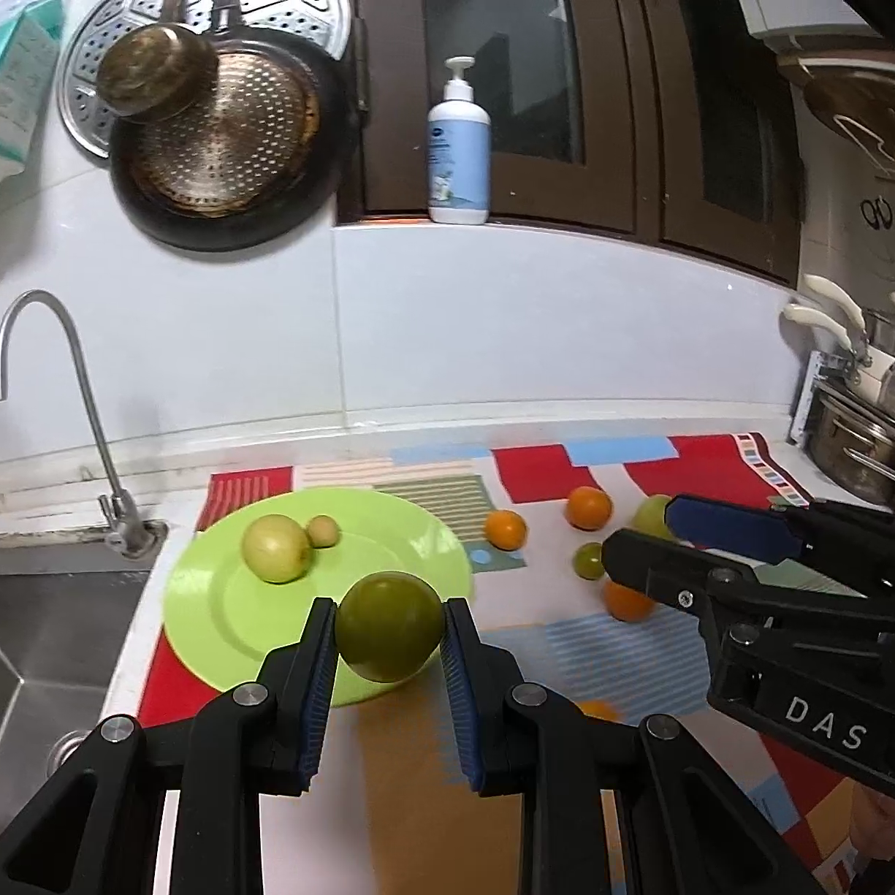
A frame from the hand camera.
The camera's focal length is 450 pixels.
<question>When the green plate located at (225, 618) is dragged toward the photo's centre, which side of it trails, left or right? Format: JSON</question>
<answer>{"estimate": "left"}</answer>
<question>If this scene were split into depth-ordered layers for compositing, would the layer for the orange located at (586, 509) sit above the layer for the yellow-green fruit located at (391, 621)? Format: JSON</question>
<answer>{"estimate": "no"}</answer>
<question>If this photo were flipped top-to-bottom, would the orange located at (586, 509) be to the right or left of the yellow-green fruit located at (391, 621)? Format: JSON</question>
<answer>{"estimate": "right"}</answer>
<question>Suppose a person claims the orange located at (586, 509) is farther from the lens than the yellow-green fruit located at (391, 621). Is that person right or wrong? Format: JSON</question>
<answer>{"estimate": "right"}</answer>
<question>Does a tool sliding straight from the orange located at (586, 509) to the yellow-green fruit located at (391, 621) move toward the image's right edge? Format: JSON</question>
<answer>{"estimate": "no"}</answer>
